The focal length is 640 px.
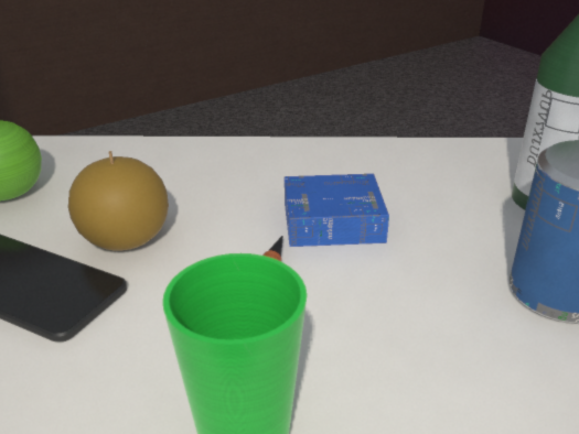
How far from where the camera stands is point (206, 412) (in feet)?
1.006

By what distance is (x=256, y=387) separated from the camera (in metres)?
0.291

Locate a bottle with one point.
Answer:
(578, 83)

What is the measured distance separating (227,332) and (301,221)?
0.184m

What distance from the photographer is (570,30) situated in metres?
0.506

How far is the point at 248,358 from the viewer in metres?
0.278

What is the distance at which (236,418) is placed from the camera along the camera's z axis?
0.993 ft

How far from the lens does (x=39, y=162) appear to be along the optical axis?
586 mm

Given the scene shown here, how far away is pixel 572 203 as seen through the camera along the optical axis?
399 millimetres

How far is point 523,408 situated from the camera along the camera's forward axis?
0.382 metres

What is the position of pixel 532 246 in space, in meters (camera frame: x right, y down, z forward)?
(0.166, 0.020, 0.437)

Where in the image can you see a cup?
(238, 371)

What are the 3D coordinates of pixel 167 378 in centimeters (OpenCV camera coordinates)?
(-7.8, 10.3, 40.4)

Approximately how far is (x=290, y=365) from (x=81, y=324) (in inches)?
7.84

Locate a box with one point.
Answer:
(334, 210)
